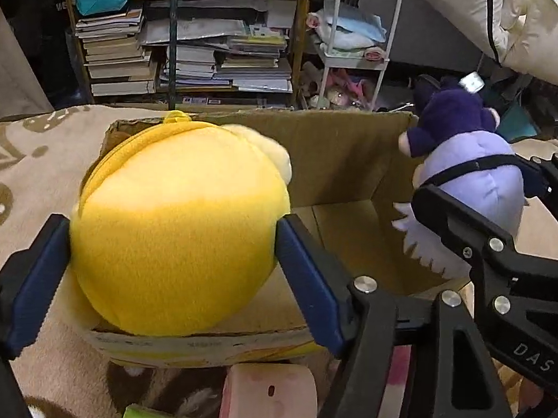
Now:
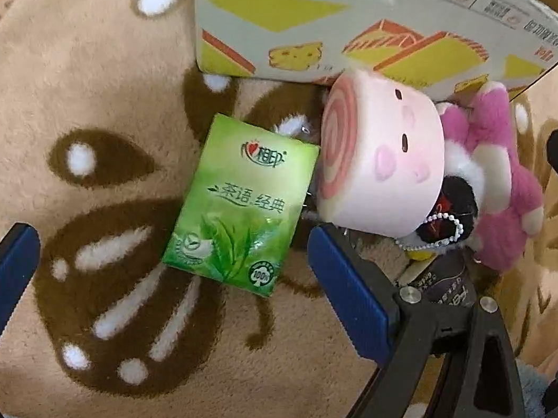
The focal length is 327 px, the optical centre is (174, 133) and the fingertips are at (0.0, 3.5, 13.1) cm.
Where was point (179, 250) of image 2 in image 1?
out of view
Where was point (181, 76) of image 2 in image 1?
[105, 366]
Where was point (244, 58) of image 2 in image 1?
[148, 363]
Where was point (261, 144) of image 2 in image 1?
out of view
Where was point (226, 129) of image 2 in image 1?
[135, 416]
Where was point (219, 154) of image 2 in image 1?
out of view
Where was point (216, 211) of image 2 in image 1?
out of view
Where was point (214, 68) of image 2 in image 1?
[128, 365]
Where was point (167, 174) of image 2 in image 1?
out of view
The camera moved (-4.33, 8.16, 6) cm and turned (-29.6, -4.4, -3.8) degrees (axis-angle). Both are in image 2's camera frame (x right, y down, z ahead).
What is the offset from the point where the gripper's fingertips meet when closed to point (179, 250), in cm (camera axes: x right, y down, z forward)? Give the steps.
Match in image 1: out of view, so can't triangulate
Estimated depth ≈ 13.6 cm
Right of the camera ≈ 0.2 cm
Down from the camera ≈ 5.1 cm
From the fingertips = (right, down, depth) - fingertips = (0.2, 5.1, 13.6) - (0.0, 3.5, 13.1) = (0.2, 1.6, 0.5) cm
Between the fingers? maybe
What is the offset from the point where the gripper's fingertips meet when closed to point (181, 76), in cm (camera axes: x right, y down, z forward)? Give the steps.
Match in image 1: (105, 366)
Lens distortion: too large to triangulate
Estimated depth ≈ 18.6 cm
Right of the camera = (x - centre x) × depth / focal length = (181 - 174) × 18.6 / 327 = 0.4 cm
Down from the camera = (y - centre y) × depth / focal length = (76 - 133) × 18.6 / 327 = -3.2 cm
From the fingertips = (right, down, depth) - fingertips = (0.4, -3.2, 18.6) - (0.0, 3.5, 13.1) = (0.4, -6.7, 5.5) cm
Between the fingers? no
